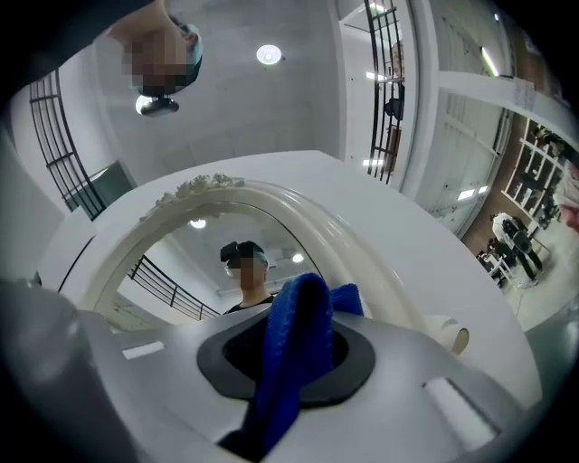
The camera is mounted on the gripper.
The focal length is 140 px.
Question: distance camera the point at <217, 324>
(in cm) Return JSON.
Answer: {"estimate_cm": 7}

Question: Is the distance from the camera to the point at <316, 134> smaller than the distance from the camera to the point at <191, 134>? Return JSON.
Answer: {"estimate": false}

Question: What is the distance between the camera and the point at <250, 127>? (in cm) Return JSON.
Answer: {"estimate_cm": 299}

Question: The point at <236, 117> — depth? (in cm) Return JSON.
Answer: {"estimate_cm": 272}

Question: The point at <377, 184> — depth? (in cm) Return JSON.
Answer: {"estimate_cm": 31}

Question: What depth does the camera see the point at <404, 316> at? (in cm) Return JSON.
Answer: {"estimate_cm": 7}

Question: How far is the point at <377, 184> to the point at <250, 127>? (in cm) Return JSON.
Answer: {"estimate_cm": 398}

